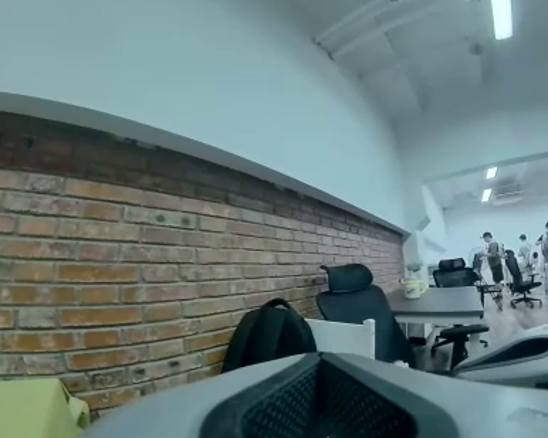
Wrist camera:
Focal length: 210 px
Distance between the surface at 163,352 and the surface at 169,304 please
In metres, please.
=> 0.15
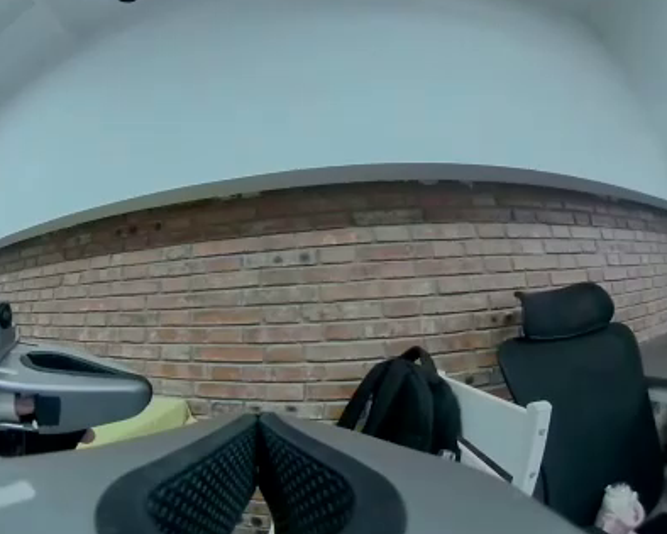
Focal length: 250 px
Distance between the surface at 134,406 and the surface at 418,95 please
In metres, please.
=> 1.07
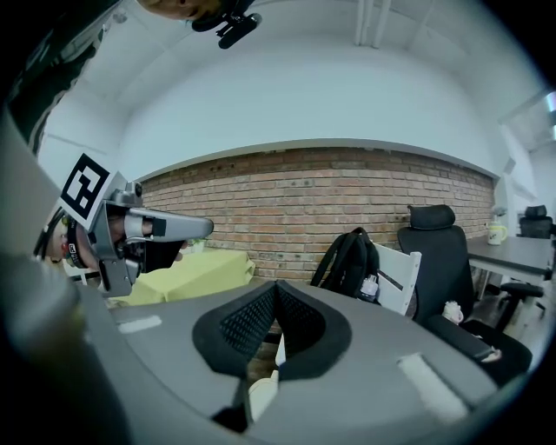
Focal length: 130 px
Distance between the surface at 253,241 and the surface at 353,200 please
In metres, please.
=> 0.69
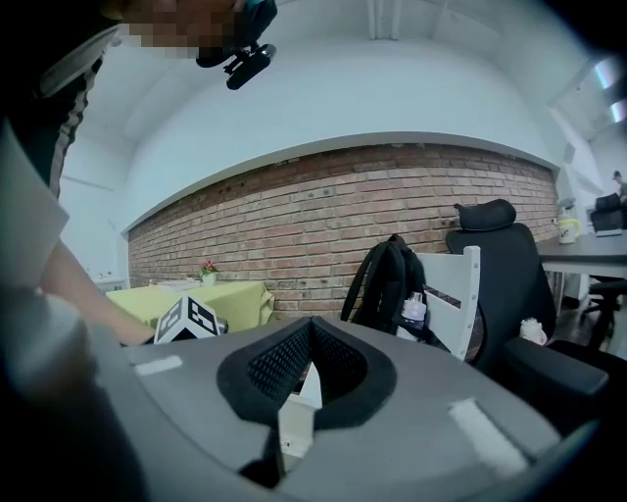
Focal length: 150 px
Distance between the surface at 322,138 and the surface at 315,174 please
In metres, please.
=> 0.19
